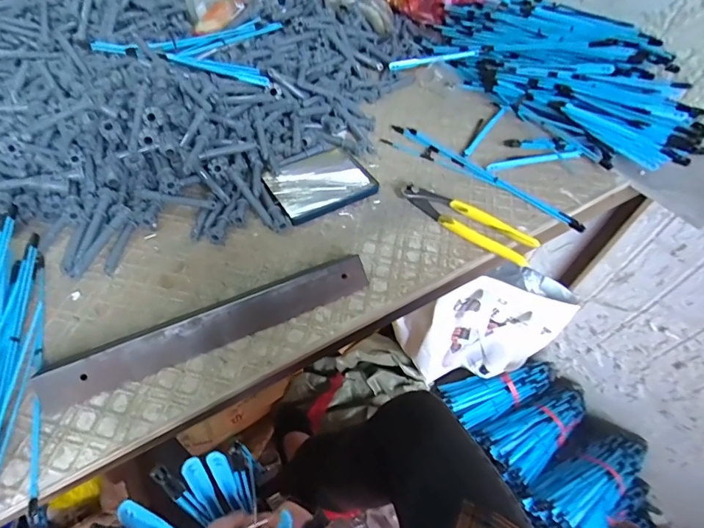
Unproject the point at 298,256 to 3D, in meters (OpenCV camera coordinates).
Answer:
(-0.061, -0.008, 0.460)

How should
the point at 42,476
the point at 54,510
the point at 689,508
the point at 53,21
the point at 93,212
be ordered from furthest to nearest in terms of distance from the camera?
the point at 689,508, the point at 54,510, the point at 53,21, the point at 93,212, the point at 42,476

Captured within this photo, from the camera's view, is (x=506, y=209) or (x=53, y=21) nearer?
(x=506, y=209)

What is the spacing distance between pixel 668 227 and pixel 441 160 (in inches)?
16.39

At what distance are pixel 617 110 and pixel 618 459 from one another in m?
0.70

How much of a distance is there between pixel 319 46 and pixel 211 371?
1.786ft

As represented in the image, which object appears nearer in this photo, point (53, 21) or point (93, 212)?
point (93, 212)

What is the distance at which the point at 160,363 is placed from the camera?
14.33 inches

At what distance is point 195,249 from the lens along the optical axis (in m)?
0.45

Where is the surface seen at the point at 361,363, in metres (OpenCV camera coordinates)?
(0.020, 0.251, 1.047)

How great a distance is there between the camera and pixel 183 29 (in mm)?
710

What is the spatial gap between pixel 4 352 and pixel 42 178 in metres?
0.21

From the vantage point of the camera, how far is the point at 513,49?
2.281 ft

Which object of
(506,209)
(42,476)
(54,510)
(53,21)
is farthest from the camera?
(54,510)

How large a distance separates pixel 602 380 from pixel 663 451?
0.529 feet

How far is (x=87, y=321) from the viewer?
0.39m

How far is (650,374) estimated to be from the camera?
86.9 cm

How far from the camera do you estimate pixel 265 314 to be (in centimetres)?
40.4

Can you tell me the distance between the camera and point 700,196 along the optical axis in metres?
0.55

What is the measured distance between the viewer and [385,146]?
598 mm

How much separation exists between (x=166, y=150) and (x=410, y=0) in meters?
0.59

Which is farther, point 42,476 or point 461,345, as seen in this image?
point 461,345

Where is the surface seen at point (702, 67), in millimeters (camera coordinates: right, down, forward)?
(474, -269, 615)
